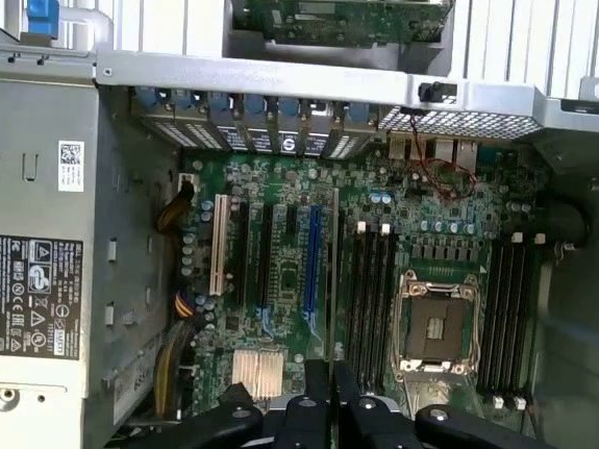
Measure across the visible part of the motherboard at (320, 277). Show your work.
Physical span ≈ 28.0 cm
Opposite edges: (180, 277), (492, 278)
Span in pixels = √((492 - 180)² + (278 - 277)²) = 312 px
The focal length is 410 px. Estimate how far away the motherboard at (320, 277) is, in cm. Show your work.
Distance from the camera = focal length × physical span / span in pixels = 410 × 28.0 / 312 = 36.8 cm
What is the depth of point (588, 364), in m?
0.314
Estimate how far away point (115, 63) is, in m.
0.204
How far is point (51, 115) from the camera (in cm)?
20.9
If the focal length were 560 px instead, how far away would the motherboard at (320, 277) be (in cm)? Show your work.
Distance from the camera = focal length × physical span / span in pixels = 560 × 28.0 / 312 = 50.3 cm
